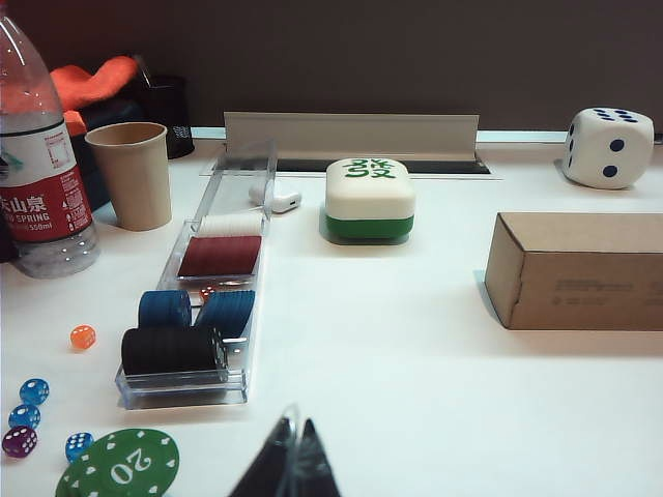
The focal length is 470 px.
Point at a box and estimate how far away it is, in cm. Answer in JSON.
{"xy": [563, 271], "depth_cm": 32.6}
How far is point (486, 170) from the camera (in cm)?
63.3
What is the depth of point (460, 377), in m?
0.309
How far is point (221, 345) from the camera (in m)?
0.296
